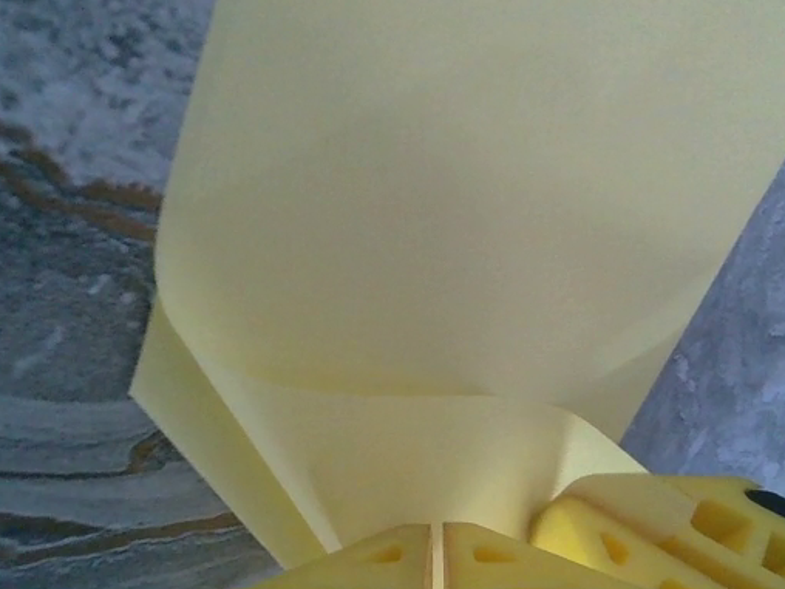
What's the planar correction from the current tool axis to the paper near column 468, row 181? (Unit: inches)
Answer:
Right by 0.2in, up by 2.2in.
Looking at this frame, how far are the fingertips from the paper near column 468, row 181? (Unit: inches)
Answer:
2.2in.
